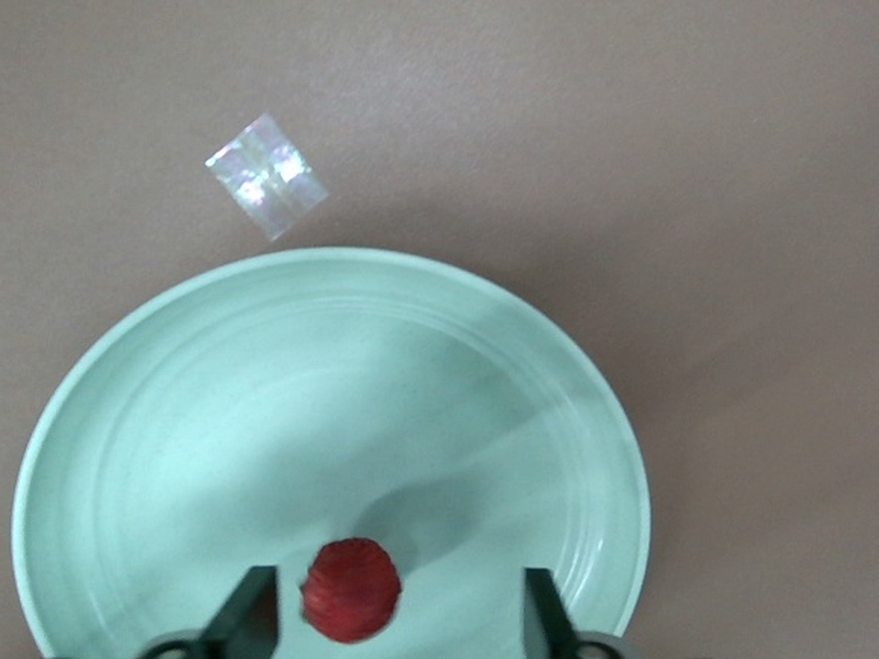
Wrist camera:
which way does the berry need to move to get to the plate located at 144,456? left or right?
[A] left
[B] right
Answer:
[A]
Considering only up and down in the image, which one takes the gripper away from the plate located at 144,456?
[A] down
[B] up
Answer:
[A]
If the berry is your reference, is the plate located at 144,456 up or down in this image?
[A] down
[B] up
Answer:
[B]
